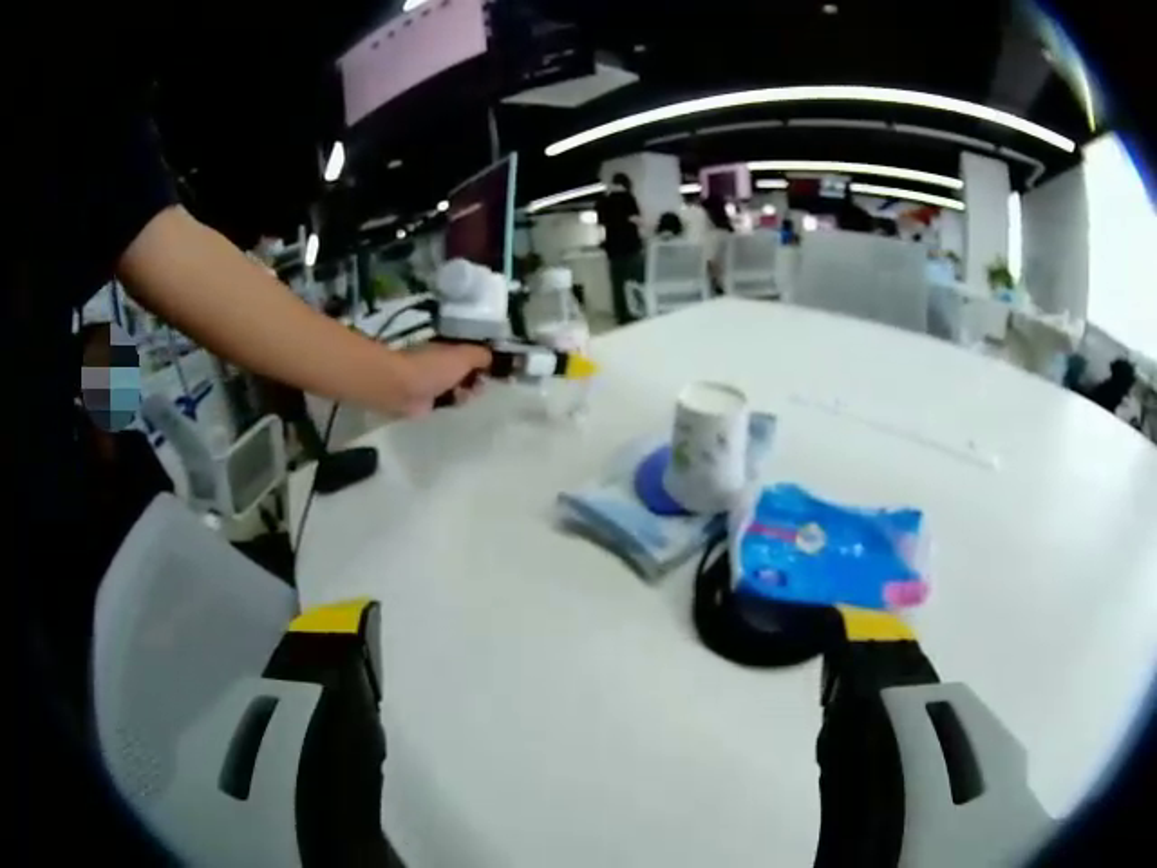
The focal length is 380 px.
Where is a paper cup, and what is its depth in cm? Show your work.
Position in the image: (705, 478)
Opposite edges: (671, 445), (747, 450)
Size in pixels = sqrt((747 - 671)**2 + (450 - 445)**2) = 76 px
Physical size ~ 5.7 cm
Depth = focal length * physical size / size in pixels = 380 * 5.7 / 76 = 28.5 cm
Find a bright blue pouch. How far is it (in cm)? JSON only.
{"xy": [801, 547], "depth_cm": 19.8}
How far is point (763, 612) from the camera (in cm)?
18.7
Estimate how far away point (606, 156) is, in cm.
452.6
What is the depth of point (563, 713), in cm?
16.9
